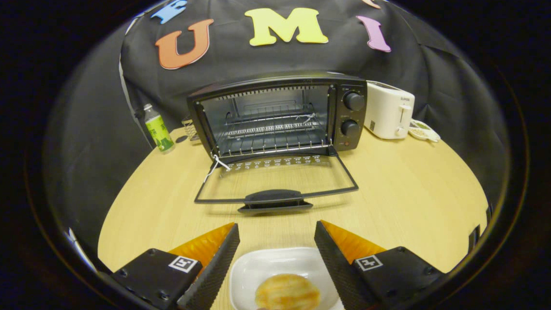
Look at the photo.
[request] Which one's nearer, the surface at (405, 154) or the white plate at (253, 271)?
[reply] white plate at (253, 271)
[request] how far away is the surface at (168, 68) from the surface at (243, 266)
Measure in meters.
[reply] 0.873
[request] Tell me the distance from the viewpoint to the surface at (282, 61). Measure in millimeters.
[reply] 557
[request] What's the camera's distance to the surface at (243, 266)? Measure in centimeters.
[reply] 15.6
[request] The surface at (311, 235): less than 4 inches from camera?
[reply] No.
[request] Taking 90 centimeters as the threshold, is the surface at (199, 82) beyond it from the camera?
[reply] No.
